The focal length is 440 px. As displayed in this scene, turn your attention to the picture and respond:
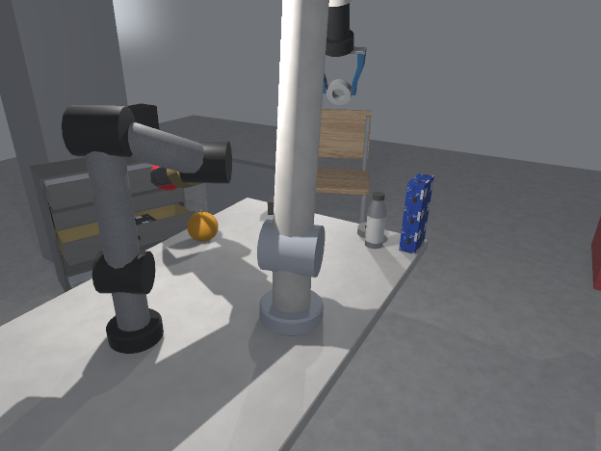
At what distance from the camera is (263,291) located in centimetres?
93.4

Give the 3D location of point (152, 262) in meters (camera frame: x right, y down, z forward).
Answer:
(-0.254, 0.064, 0.752)

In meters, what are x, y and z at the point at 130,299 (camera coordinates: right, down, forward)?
(-0.282, 0.123, 0.724)

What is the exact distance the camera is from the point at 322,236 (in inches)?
31.04

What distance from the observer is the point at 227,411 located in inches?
25.33

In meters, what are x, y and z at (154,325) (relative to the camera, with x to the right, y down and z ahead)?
(-0.256, 0.175, 0.766)

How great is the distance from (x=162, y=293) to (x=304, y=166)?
1.409ft

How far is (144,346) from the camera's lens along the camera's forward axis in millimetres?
749

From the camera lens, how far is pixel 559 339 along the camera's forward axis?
2.128 m

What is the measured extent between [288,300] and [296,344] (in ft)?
0.259

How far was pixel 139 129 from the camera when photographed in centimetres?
65.1

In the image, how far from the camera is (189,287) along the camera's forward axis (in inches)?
37.04

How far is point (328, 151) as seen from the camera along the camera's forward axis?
2.945 m

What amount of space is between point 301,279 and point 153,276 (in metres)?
0.259

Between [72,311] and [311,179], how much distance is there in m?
0.539

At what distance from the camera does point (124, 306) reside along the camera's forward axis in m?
0.727

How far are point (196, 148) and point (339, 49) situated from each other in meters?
0.436

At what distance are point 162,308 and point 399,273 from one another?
0.524m
